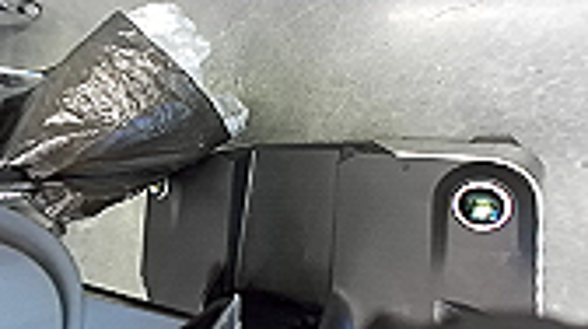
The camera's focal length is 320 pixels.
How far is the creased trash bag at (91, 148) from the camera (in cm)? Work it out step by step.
True span ~ 27.2 cm
Edge pixels: (36, 199), (181, 67)
Span in the image = sqrt((181 - 36)**2 + (199 - 67)**2) = 196 px
Depth = focal length * true span / span in the image = 320 * 27.2 / 196 = 44.4 cm
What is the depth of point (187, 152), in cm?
50.5
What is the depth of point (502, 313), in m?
0.334
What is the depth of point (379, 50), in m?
0.661
